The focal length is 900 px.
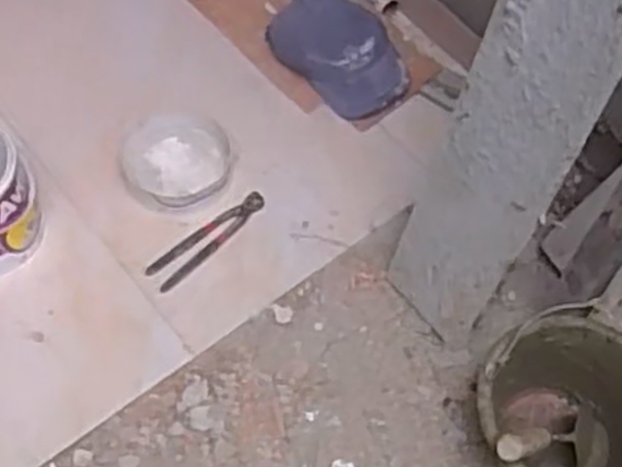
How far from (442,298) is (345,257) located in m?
0.178

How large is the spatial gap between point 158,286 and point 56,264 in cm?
15.8

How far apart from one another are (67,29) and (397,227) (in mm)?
743

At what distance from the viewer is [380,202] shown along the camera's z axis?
1.403 metres

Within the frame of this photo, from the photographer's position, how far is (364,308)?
53.18 inches

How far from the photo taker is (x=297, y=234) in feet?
4.586

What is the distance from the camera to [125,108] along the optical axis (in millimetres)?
1544

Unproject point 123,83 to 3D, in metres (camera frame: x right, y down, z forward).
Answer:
(-0.322, -0.258, 1.592)

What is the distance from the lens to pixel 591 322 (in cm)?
116.9

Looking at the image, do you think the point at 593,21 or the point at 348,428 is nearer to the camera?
the point at 593,21

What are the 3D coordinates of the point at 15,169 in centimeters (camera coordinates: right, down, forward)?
(-40.5, -8.8, 128.0)

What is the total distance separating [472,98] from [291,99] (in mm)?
513

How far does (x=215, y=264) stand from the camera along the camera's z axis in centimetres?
138.7

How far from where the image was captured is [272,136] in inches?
58.46

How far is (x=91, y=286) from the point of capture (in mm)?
1370

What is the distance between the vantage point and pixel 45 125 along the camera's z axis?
1.553 m

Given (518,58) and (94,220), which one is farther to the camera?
(94,220)

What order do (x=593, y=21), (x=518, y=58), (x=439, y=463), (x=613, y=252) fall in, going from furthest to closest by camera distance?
(x=439, y=463) → (x=613, y=252) → (x=518, y=58) → (x=593, y=21)

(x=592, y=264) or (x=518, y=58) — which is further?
(x=592, y=264)

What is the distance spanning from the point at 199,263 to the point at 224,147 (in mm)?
205

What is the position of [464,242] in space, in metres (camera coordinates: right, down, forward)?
(0.204, 0.011, 1.190)

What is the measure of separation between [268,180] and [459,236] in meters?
0.373

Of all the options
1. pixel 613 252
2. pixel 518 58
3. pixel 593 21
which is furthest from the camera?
pixel 613 252
